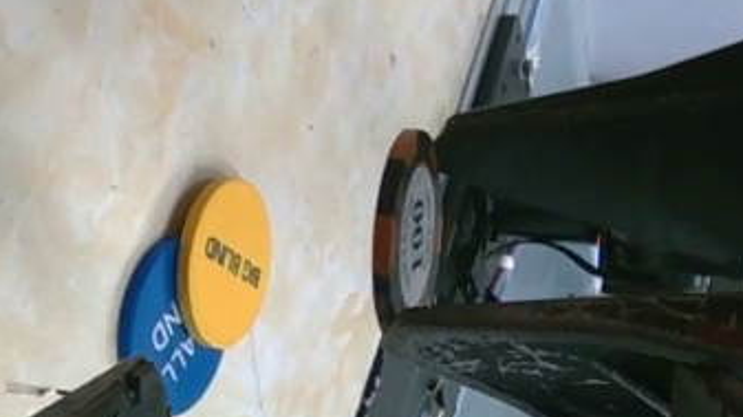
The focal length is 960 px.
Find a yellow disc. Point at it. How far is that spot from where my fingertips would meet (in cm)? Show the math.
Where the fingertips would meet: at (416, 380), depth ≈ 14.9 cm
Yellow disc: at (228, 221), depth ≈ 26.3 cm
Forward = object depth - fingertip depth = 26.3 - 14.9 = 11.4 cm
Right of the fingertips ≈ -5.2 cm
Down from the fingertips ≈ -2.9 cm
Total distance = √(forward² + right² + down²) = √(11.4² + (-5.2)² + (-2.9)²) = 12.9 cm
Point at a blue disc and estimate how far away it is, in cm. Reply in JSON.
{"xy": [151, 327], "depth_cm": 23.8}
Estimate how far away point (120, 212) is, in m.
0.228
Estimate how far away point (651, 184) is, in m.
0.180
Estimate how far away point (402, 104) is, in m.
0.412
